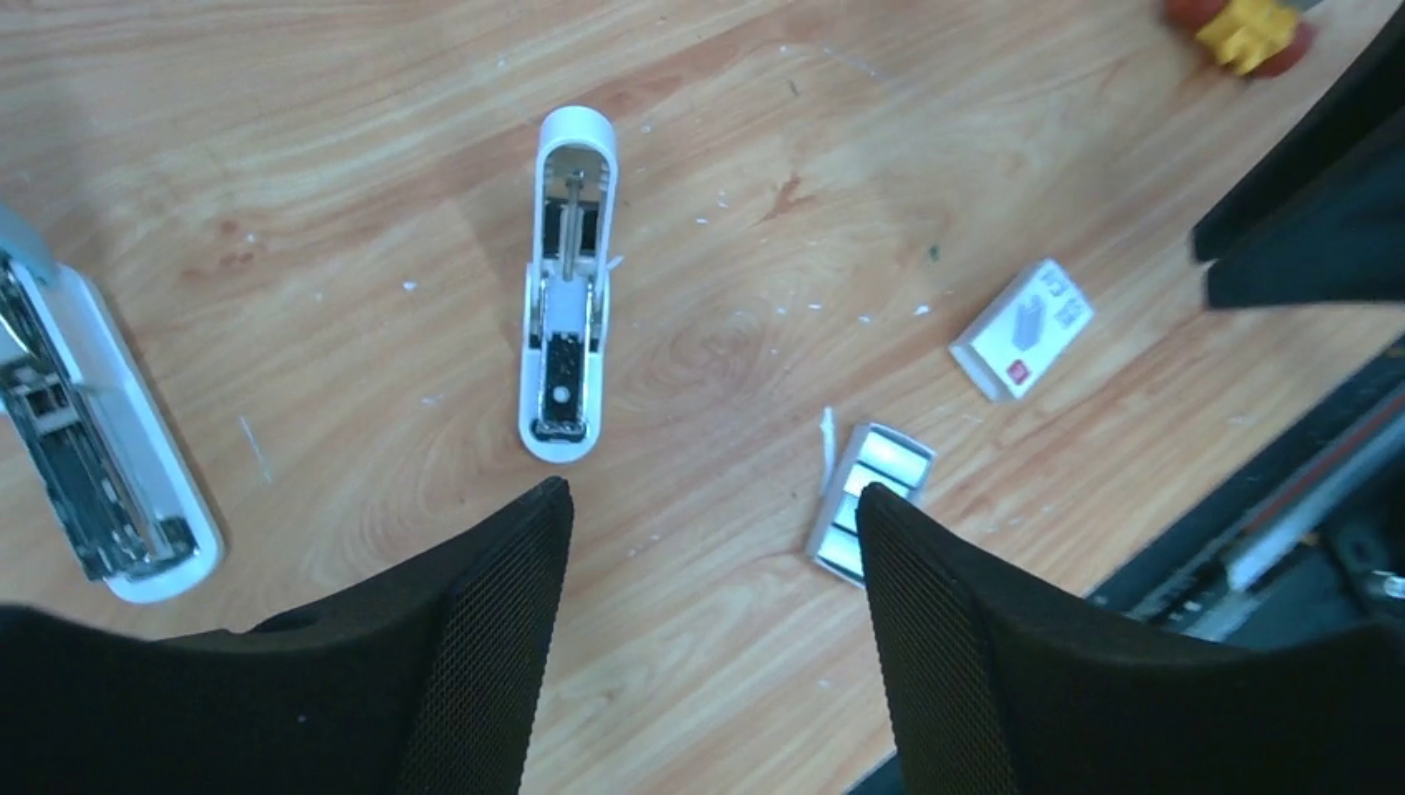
What width must the gripper clear to close on the small white box? Report lengths in millimetres. Answer in a sentence.
Side to side, the width of the small white box is about 33 mm.
How long is the small white box from one end to the other? Report lengths in millimetres. Answer in a sentence.
Taking its longest dimension, the small white box measures about 57 mm.
distance camera the stapler at (75, 398)
Report lengths in millimetres. Answer in a sentence.
The stapler at (75, 398) lies at roughly 192 mm from the camera.
What is the true 3D distance from the small white box at (1026, 327) to the stapler at (75, 398)? Report lengths in millimetres. Answer in a sentence.
The distance separating the small white box at (1026, 327) and the stapler at (75, 398) is roughly 312 mm.
